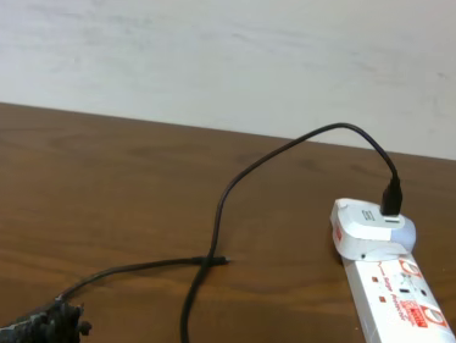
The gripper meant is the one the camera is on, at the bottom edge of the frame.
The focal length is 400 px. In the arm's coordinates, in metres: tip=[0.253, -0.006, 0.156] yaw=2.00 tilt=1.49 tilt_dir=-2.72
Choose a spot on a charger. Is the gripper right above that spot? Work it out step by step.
Charger: pixel (199, 278)
Where the gripper would land: below the image
Error right in the image: about -0.040 m
Error up in the image: about 0.187 m
Image right, in the arm's axes = (cos(yaw), sin(yaw)) = (cos(2.00), sin(2.00)) = (-0.416, 0.909)
Image up, in the arm's axes = (-sin(yaw), cos(yaw)) = (-0.909, -0.416)
Move = error right * image right + error up * image up = -0.040 * (-0.416, 0.909) + 0.187 * (-0.909, -0.416) = (-0.153, -0.114) m
Goal = tip + move = (0.253, -0.006) + (-0.153, -0.114) = (0.100, -0.120) m
Distance to move = sqrt((-0.153)^2 + (-0.114)^2) = 0.191 m
Lined up (within 0.02 m)? 0.191 >= 0.02, so no
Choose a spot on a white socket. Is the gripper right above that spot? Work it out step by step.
White socket: pixel (401, 303)
Where the gripper would land: below the image
Error right in the image: about 0.117 m
Error up in the image: about 0.155 m
Image right, in the arm's axes = (cos(yaw), sin(yaw)) = (cos(2.00), sin(2.00)) = (-0.416, 0.909)
Image up, in the arm's axes = (-sin(yaw), cos(yaw)) = (-0.909, -0.416)
Move = error right * image right + error up * image up = 0.117 * (-0.416, 0.909) + 0.155 * (-0.909, -0.416) = (-0.190, 0.042) m
Goal = tip + move = (0.253, -0.006) + (-0.190, 0.042) = (0.063, 0.036) m
Distance to move = sqrt((-0.190)^2 + 0.042^2) = 0.195 m
Lined up (within 0.02 m)? 0.195 >= 0.02, so no
